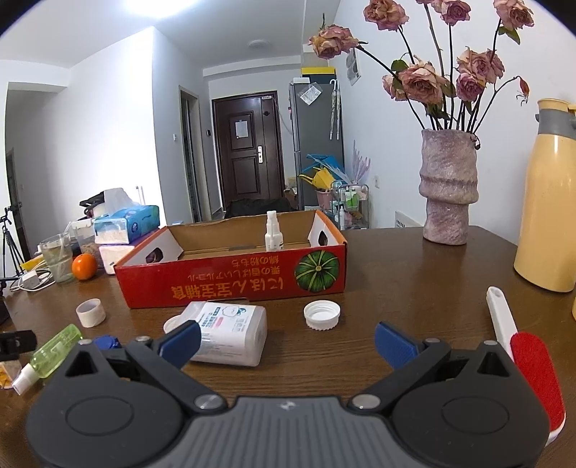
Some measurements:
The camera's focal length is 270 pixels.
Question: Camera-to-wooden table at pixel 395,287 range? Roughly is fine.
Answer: 14 in

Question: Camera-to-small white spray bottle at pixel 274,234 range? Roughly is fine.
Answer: 17 in

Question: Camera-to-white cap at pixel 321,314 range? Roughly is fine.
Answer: 12 in

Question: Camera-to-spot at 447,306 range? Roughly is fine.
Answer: 12 in

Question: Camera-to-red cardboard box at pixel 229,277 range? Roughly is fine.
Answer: 13 in

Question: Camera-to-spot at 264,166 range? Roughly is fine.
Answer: 179 in

